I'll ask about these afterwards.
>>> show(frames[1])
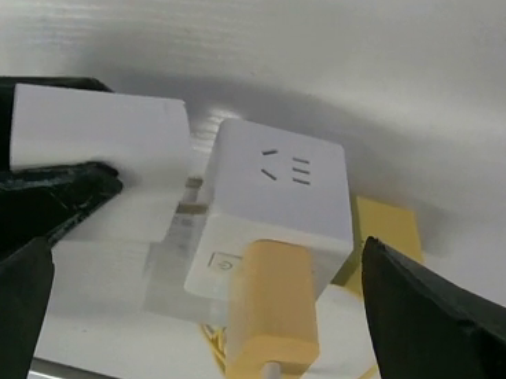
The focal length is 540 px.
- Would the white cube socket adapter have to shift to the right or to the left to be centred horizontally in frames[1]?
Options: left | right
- right
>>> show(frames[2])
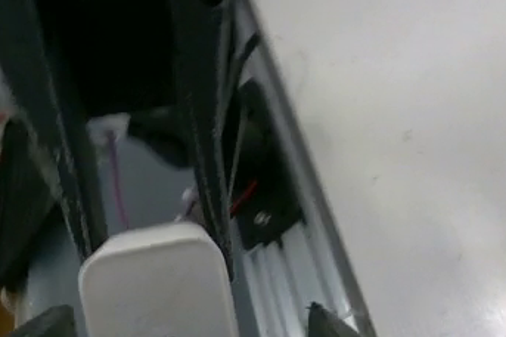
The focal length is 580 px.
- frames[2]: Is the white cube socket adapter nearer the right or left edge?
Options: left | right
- left
